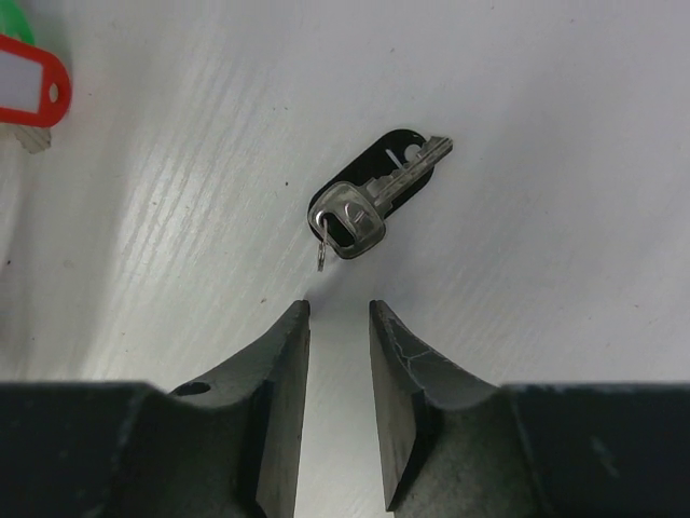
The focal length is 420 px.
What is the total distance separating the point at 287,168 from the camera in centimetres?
14.0

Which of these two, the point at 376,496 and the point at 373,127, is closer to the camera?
the point at 373,127

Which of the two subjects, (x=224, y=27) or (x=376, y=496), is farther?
(x=376, y=496)

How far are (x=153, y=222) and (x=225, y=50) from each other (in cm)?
6.1

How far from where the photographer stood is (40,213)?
0.141 metres

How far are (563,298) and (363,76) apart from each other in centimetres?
10.5

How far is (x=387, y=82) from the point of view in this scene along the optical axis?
134mm

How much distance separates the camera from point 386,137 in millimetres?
138

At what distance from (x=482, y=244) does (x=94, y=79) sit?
0.455 feet

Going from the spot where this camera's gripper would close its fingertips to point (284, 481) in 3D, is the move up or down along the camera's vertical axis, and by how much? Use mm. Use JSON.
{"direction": "down", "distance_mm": 28}

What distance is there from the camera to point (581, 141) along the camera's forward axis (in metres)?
0.140

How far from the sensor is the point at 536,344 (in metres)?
0.157

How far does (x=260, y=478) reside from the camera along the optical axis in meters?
0.065

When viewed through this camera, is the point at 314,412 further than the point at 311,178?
Yes

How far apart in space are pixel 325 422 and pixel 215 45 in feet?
0.452

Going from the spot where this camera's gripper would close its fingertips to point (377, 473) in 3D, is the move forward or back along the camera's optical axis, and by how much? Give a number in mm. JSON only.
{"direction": "forward", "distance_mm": 19}

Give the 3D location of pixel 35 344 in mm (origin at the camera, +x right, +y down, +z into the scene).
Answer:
(-114, 31, 153)

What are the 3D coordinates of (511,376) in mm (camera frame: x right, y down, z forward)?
(64, 44, 160)

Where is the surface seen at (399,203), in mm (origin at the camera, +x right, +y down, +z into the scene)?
(19, -19, 143)

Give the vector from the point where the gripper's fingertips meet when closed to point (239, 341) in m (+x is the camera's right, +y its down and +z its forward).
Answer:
(-0.037, 0.013, 0.005)

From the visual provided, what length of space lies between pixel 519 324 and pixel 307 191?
0.091m

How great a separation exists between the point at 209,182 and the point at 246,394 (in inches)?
3.57

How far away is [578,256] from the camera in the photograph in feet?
0.490

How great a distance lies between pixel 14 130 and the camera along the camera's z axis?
123 millimetres

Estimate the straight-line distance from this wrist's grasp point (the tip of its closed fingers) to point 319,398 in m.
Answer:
0.038
